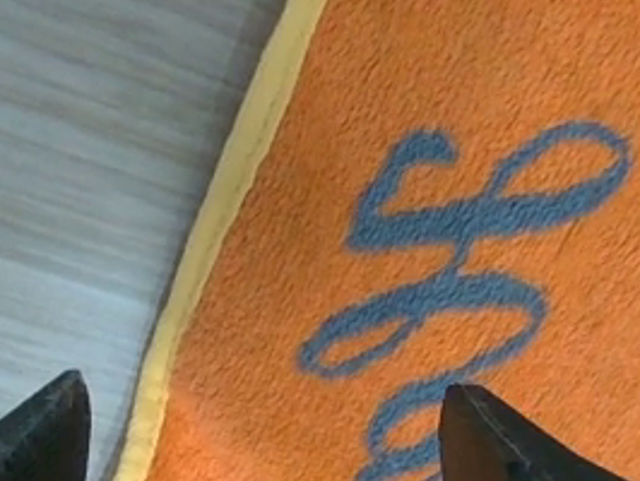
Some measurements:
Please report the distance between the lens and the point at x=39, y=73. around 6.4 inches
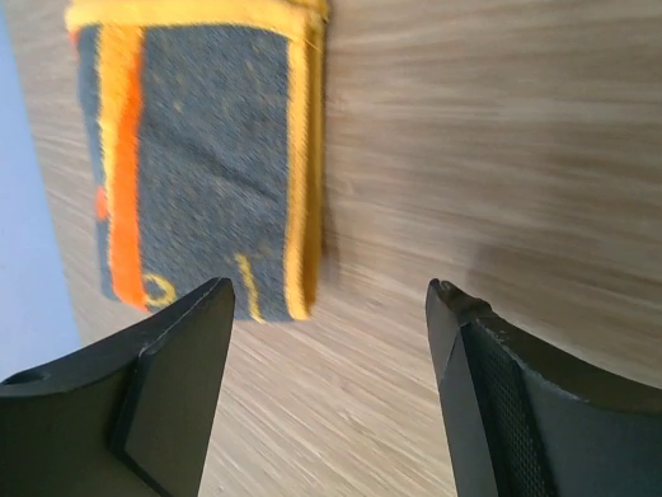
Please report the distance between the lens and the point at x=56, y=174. around 20.0 inches
